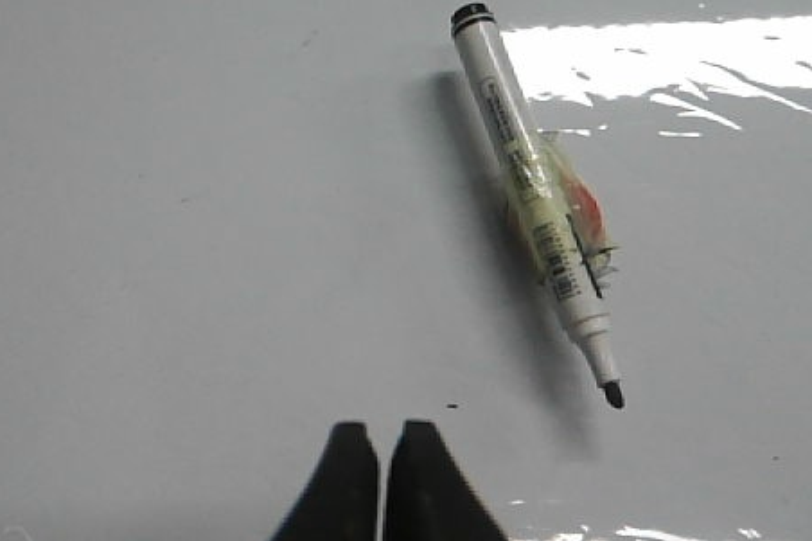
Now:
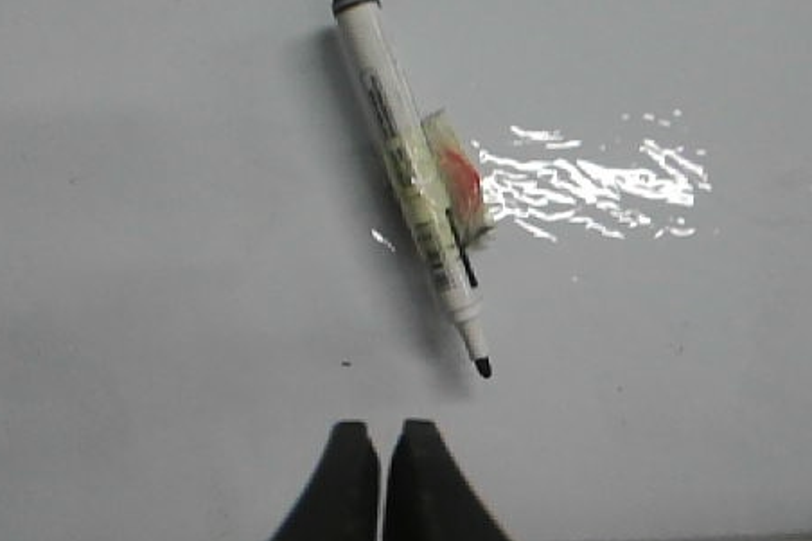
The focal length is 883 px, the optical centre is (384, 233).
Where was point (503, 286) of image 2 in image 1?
[633, 323]
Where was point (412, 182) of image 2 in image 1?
[530, 183]
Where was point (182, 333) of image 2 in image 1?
[274, 361]
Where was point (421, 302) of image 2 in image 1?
[538, 340]
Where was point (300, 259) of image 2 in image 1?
[407, 288]
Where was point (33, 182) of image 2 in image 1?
[143, 201]
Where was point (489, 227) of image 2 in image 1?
[612, 248]
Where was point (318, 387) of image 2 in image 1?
hidden
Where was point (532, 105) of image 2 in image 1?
[649, 145]
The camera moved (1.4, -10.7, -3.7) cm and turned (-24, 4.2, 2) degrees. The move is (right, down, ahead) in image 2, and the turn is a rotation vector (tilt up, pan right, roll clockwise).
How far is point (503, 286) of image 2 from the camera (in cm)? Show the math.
In image 1: (633, 323)
Lens distortion: small
Without the rotation = (633, 323) rotated by (24, -4.2, -2) degrees = (570, -63)
Parallax in y = -63 - 286 = -349 px
Pixels from centre = -63 - 233 = -296 px
Depth = (focal length * move down - pixels from centre * move ahead) / parallax = (883 * (-10.7) - (-296) * (-3.7)) / (-349) = (-9448.1 - 1095.2) / (-349) = -10543.3 / (-349) = 30.2 cm
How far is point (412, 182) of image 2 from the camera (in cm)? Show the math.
In image 1: (530, 183)
Lens distortion: small
Without the rotation = (530, 183) rotated by (24, -4.2, -2) degrees = (468, -224)
Parallax in y = -224 - 182 = -406 px
Pixels from centre = -224 - 233 = -457 px
Depth = (focal length * move down - pixels from centre * move ahead) / parallax = (883 * (-10.7) - (-457) * (-3.7)) / (-406) = (-9448.1 - 1690.9) / (-406) = -11139 / (-406) = 27.4 cm
